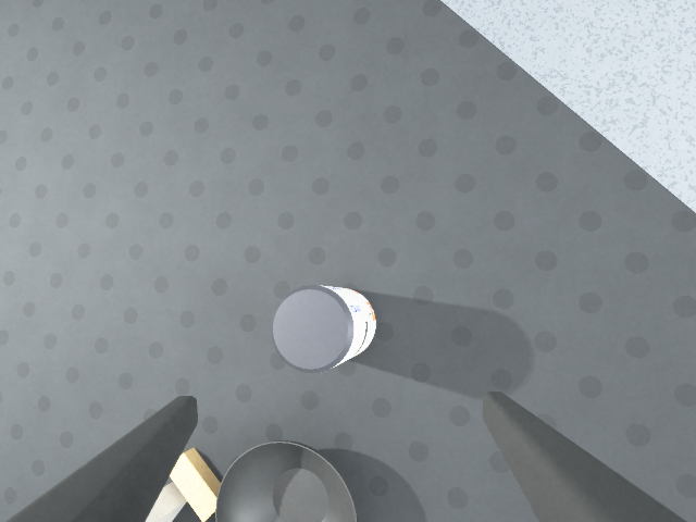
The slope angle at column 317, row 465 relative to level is 36 degrees.
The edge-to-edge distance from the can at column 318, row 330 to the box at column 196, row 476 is 18.8 cm.
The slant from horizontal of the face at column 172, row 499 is 90 degrees.
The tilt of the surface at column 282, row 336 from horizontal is 0 degrees.
